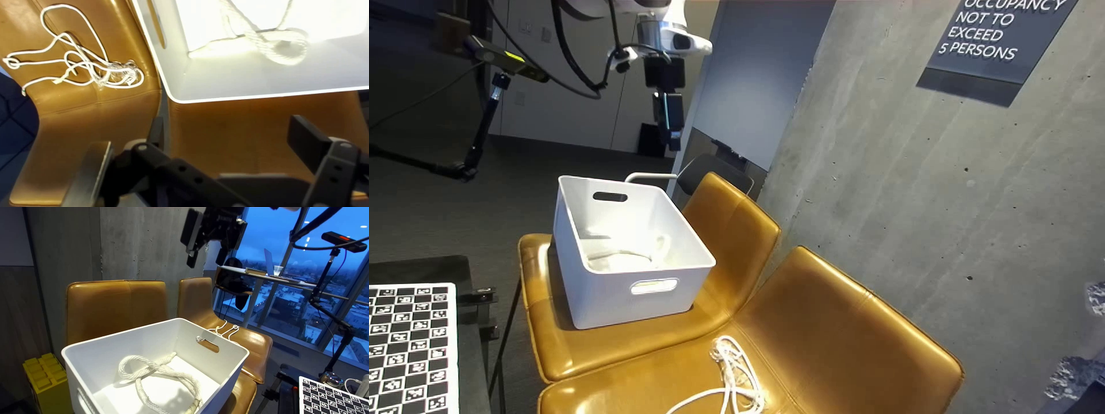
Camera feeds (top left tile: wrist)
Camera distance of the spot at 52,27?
55.7 cm
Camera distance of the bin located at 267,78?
42.5 cm
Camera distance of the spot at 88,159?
10.4 cm
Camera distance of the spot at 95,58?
59.1 cm
